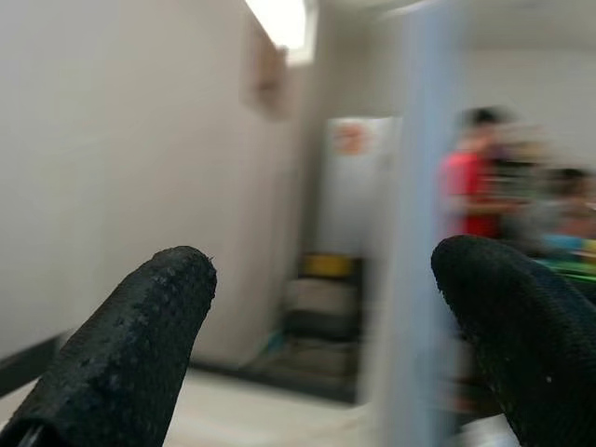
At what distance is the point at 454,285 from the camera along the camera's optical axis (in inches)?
3.47

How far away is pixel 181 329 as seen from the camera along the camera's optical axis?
0.247ft

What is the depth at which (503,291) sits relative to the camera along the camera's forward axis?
0.07 m

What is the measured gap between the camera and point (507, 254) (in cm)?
8.0

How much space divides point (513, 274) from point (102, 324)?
76 mm

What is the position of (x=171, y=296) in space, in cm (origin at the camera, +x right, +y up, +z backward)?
(-2.5, -1.4, -7.6)

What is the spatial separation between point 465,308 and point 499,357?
0.01 meters

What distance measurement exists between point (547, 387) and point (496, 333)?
1.3 cm

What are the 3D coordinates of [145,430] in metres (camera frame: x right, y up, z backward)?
(-0.025, -0.033, -0.062)

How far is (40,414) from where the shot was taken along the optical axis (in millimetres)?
54

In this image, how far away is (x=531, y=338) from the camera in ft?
0.21

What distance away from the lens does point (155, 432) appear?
0.212 ft

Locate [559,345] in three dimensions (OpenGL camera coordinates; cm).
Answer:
(4.2, -1.9, -6.1)

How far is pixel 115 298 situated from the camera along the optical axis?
71 mm

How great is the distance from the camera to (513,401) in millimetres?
68

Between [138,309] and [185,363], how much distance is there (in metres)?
0.02

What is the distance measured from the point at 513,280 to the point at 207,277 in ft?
0.22

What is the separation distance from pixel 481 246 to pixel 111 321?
0.258 ft
